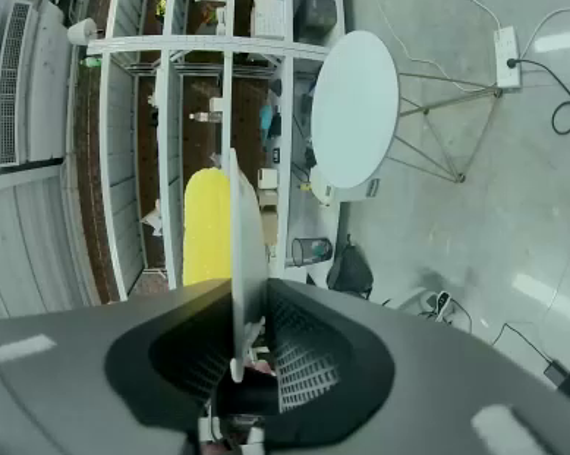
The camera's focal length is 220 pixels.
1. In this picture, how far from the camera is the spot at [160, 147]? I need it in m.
Approx. 1.19 m.
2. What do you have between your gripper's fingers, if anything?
A thin, flat white object
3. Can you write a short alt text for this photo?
A gripper with a thin white object between its fingers, in a room with a round white table, a window and cables on a grey floor.
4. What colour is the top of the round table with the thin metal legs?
The round tabletop is white.
